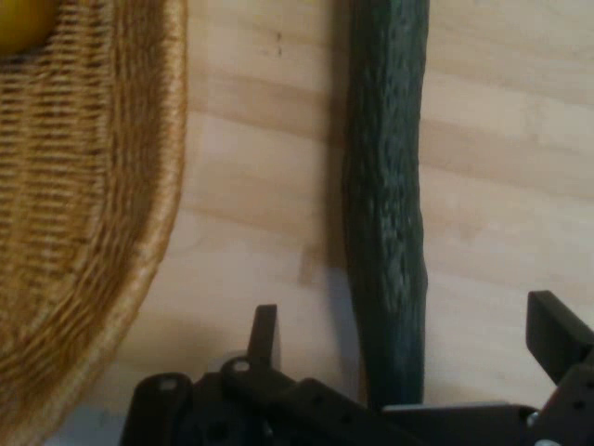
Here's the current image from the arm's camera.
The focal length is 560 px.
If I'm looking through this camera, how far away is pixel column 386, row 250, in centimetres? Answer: Its depth is about 22.7 centimetres.
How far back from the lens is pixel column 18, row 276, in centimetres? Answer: 25.0 centimetres or so.
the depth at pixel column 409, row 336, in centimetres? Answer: Close to 22.7 centimetres.
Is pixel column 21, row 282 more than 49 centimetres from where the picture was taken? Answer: No.
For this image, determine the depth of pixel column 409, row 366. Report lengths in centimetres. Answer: Close to 22.7 centimetres.
